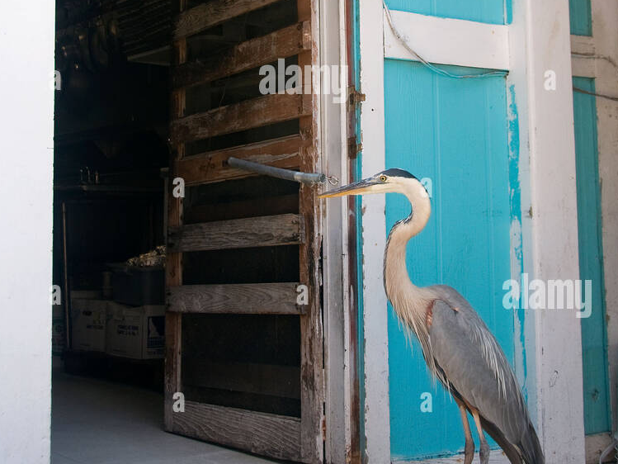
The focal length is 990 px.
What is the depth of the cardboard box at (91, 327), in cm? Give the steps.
Opposite edges: (89, 295), (87, 353)
True size ≈ 41.7 cm
Size in pixels = √((89 - 87)² + (353 - 295)²) = 58 px
Depth = focal length · true size / size in pixels = 990 · 41.7 / 58 = 711.8 cm
